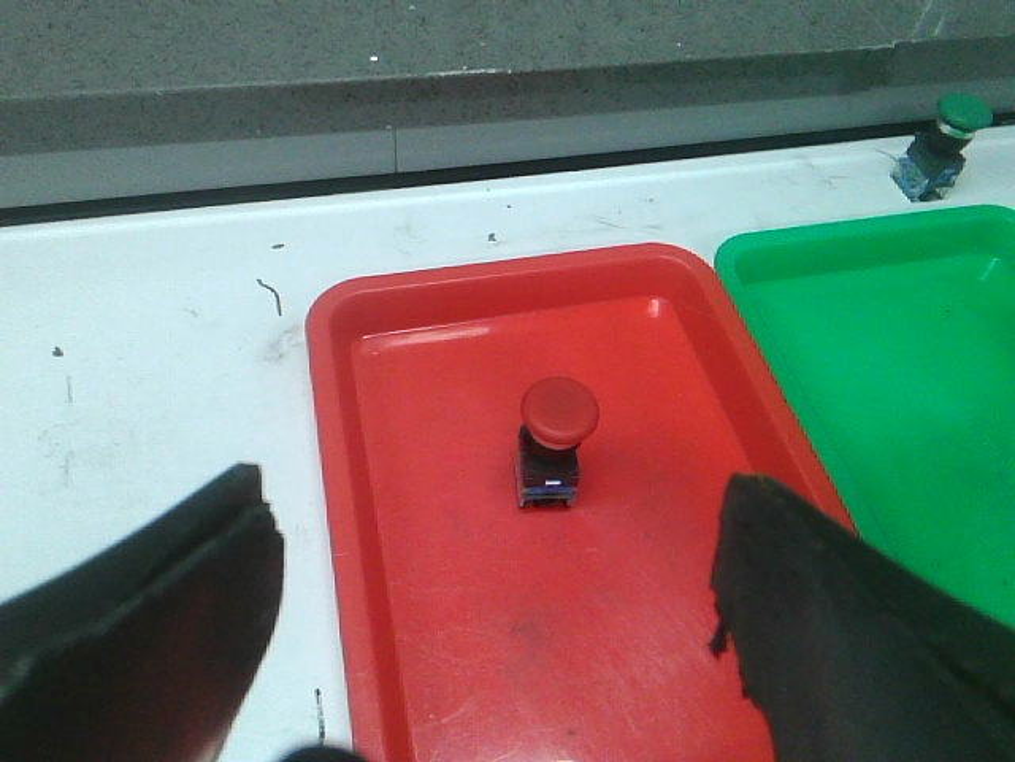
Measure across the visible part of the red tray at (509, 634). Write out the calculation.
Actual size ≈ 25.9 cm
Edge pixels: (333, 544), (832, 488)
Apparent size = sqrt((832 - 333)^2 + (544 - 488)^2) = 502 px
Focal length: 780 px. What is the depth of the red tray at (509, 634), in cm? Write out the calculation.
Depth = focal length * actual size / apparent size = 780 * 25.9 / 502 = 40.2 cm
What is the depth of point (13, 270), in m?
0.497
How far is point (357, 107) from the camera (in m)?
0.509
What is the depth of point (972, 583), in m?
0.415
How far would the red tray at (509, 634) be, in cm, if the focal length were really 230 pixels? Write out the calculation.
Depth = focal length * actual size / apparent size = 230 * 25.9 / 502 = 11.9 cm
